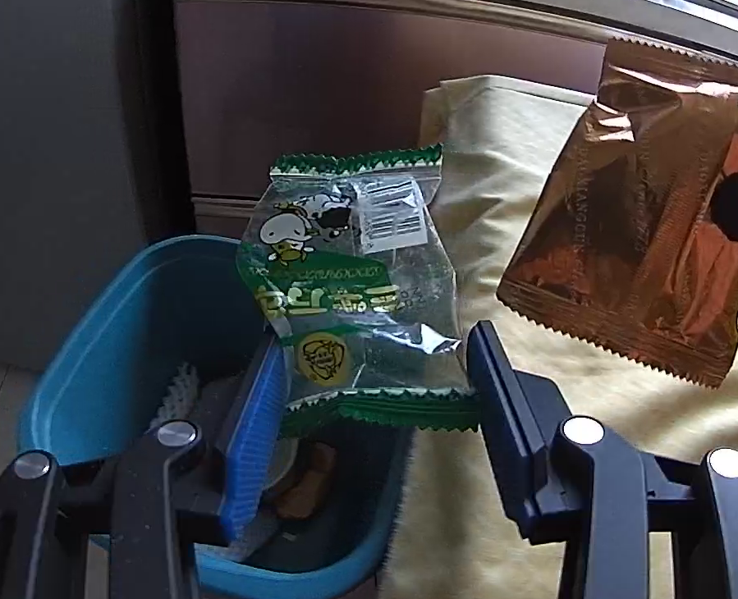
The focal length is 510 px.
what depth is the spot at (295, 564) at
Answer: The depth is 13.8in.
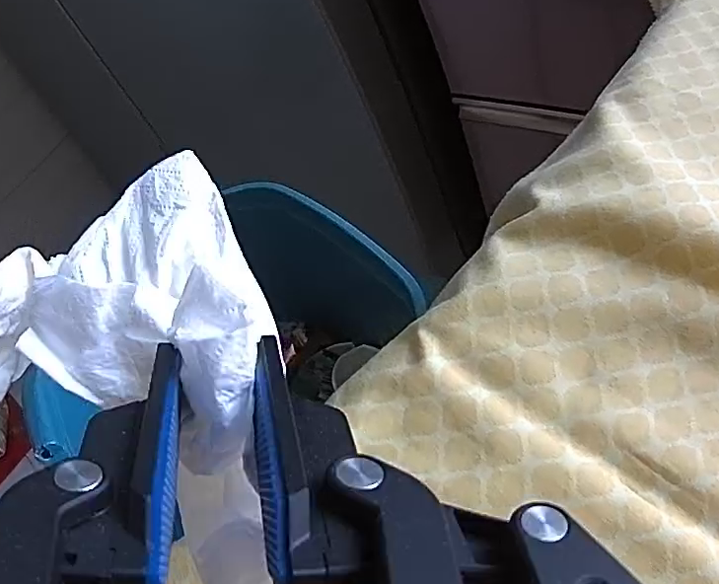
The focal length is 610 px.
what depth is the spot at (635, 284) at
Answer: The depth is 6.7in.
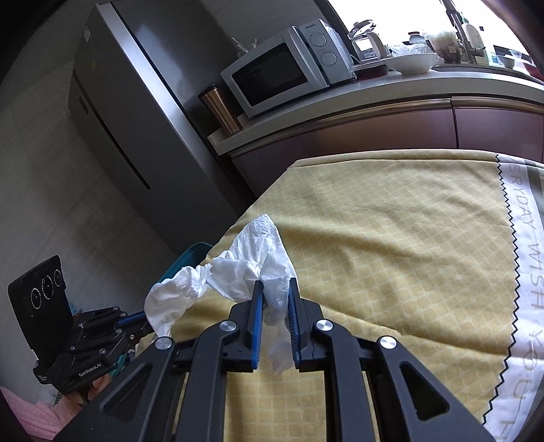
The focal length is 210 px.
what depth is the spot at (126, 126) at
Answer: The depth is 25.3in.
